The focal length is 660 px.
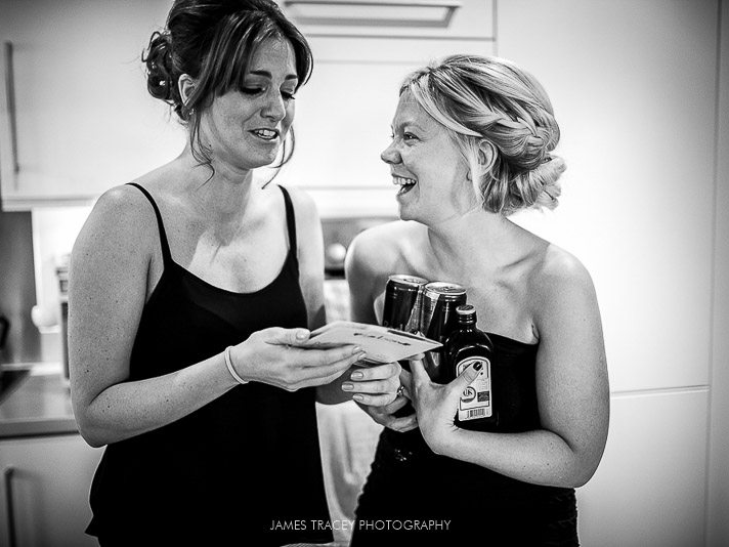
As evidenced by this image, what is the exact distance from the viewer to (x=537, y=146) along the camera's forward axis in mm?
1077

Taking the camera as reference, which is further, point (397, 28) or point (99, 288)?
point (397, 28)

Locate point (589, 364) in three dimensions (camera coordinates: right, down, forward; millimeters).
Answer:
(350, 141, 1024)

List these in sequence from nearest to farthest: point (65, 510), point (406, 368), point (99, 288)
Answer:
point (99, 288), point (406, 368), point (65, 510)

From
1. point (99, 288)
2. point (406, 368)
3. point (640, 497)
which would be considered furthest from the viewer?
point (640, 497)

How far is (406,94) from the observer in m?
1.10

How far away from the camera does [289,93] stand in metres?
1.07

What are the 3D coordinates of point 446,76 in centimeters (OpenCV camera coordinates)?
(13, -32, 105)

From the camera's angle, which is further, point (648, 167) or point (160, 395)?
point (648, 167)

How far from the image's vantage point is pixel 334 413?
181 centimetres

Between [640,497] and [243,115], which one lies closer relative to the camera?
[243,115]

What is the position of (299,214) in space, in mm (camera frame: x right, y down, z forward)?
(-119, -107, 1199)

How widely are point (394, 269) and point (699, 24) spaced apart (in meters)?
1.35

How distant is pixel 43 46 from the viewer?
5.86ft

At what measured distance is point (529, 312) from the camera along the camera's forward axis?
3.50 feet

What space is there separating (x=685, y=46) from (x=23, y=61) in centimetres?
186

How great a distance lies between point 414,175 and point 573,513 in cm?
63

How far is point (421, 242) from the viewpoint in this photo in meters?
1.21

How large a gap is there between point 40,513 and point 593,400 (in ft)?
4.71

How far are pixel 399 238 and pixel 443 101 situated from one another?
0.28 meters

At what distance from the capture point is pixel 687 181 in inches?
76.5

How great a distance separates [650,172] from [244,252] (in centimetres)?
137

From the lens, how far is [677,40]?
1.90m
